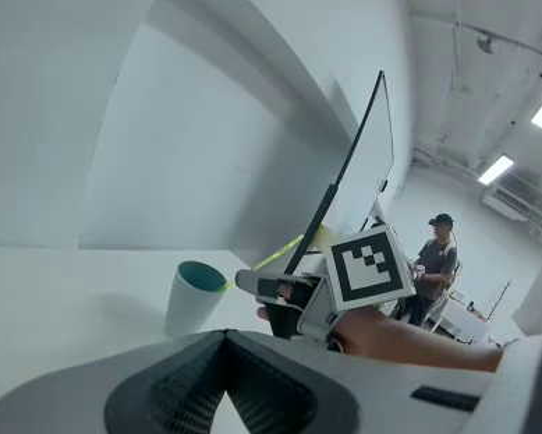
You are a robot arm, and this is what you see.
Please tell me the depth of the spot at x=208, y=63 as seen from the camera. [inches] Number only.
22.0
How far off is the spot at x=343, y=203 from whoever took this picture? [inches] Number only.
41.2
Who's farther from the camera here, the spot at x=188, y=236 or the spot at x=400, y=140?
spot at x=400, y=140
At what distance from the camera does the spot at x=259, y=228 appear? [inches] Number only.
46.2
Is the spot at x=81, y=67 more distant from the camera than 5.2 in? Yes or no?
yes
Depth estimate for the spot at x=177, y=321, please. [inches] Number only.
10.4
